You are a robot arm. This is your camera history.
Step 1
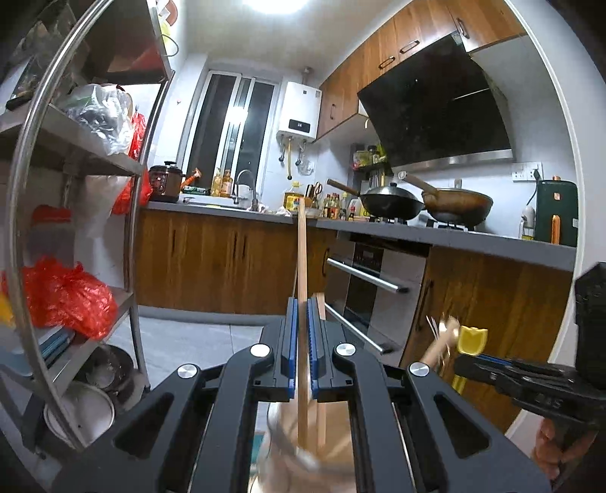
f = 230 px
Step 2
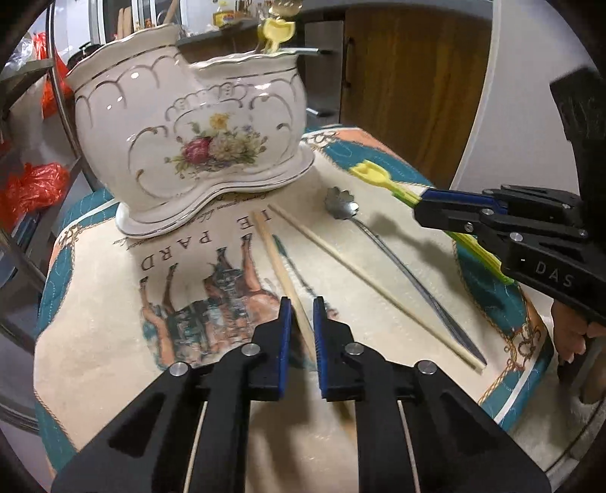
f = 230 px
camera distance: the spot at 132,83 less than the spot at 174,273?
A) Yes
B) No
A
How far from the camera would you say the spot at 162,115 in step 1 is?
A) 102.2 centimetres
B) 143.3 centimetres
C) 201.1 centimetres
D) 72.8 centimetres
B
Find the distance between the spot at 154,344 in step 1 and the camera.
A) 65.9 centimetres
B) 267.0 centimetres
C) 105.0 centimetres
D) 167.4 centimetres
C
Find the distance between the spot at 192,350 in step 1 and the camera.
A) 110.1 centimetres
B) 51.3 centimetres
A
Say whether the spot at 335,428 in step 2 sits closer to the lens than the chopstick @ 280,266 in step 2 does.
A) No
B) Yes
B
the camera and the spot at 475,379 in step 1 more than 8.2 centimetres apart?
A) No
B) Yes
B
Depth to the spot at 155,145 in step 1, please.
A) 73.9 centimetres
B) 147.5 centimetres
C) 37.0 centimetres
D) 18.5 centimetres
B
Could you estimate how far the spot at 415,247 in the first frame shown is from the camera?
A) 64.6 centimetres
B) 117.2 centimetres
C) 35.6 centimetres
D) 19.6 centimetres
A
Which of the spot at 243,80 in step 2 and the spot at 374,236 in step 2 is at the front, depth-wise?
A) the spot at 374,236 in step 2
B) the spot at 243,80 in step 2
B
